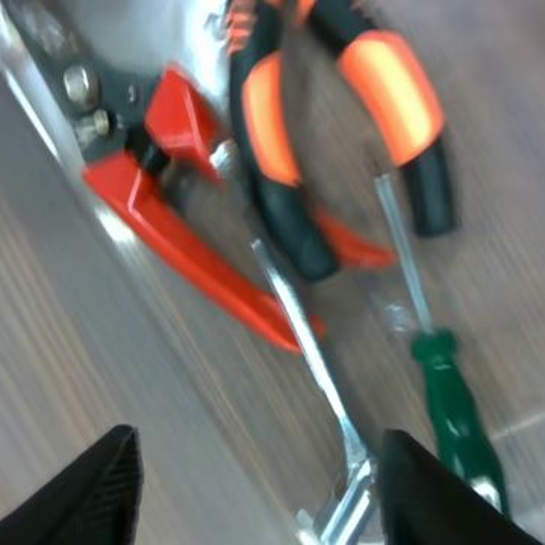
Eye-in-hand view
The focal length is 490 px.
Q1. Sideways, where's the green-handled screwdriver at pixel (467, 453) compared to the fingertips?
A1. Probably 6.5 cm right.

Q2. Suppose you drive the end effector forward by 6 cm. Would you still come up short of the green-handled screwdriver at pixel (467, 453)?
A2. No.

